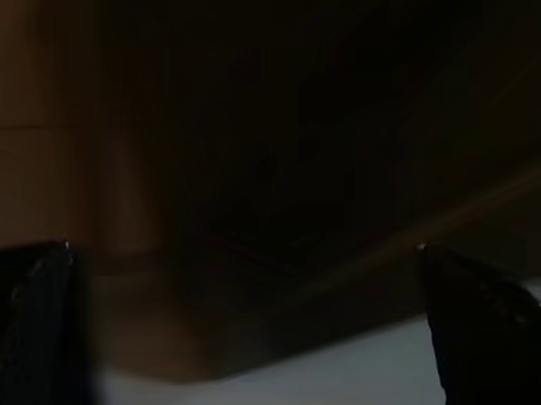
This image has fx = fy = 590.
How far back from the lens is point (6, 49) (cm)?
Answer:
The depth is 86.9 cm.
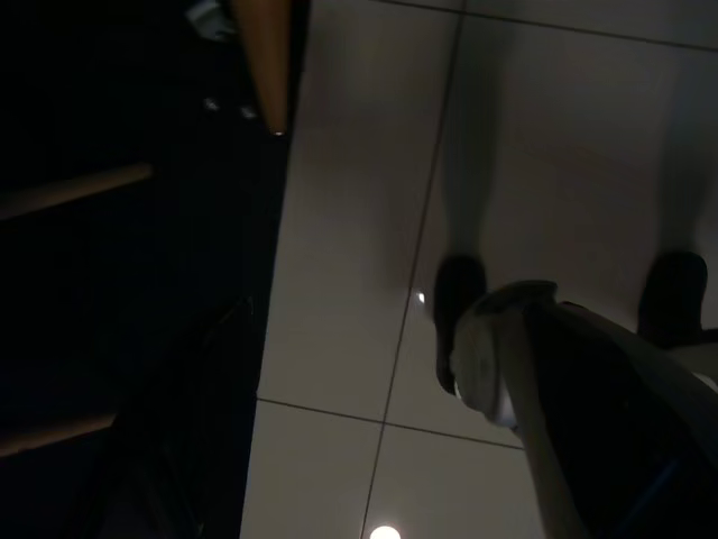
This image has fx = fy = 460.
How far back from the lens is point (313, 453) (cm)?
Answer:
The depth is 68.4 cm.
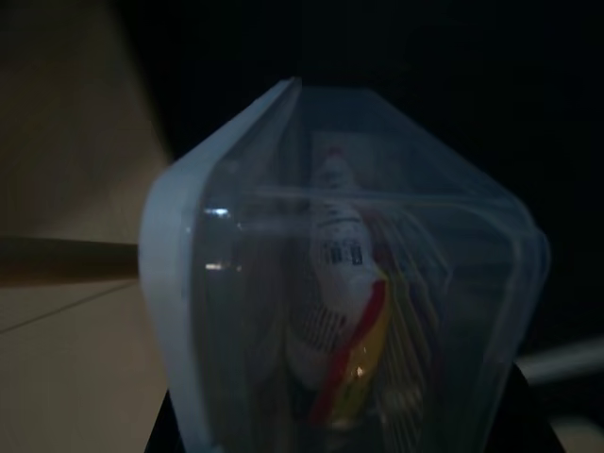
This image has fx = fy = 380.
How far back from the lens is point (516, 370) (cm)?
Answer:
The depth is 7.3 cm.
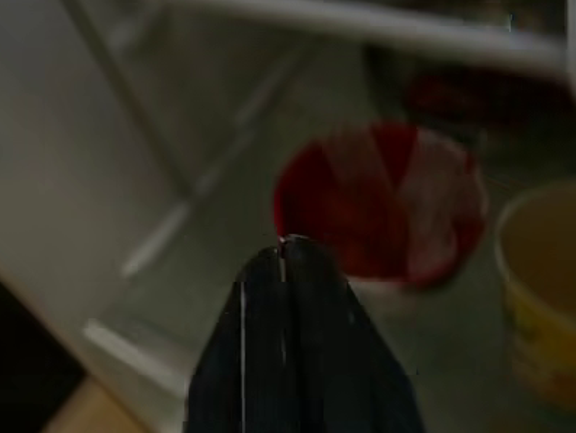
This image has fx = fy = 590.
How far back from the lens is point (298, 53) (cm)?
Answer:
The depth is 49.9 cm.
